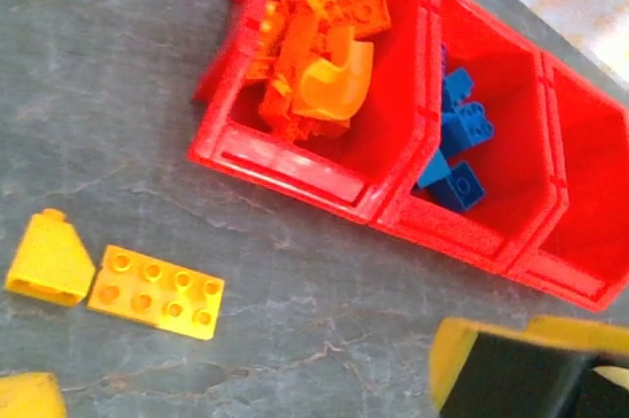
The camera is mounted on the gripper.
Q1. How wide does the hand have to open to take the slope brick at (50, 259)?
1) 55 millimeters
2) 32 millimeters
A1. 2

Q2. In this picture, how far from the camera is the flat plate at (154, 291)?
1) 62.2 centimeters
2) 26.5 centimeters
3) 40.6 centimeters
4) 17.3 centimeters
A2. 2

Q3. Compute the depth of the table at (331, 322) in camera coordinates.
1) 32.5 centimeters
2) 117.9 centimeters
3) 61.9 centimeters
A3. 1

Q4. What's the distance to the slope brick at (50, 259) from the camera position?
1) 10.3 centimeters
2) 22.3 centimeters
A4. 2

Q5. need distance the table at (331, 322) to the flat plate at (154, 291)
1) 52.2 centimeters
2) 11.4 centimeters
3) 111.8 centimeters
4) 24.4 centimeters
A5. 2

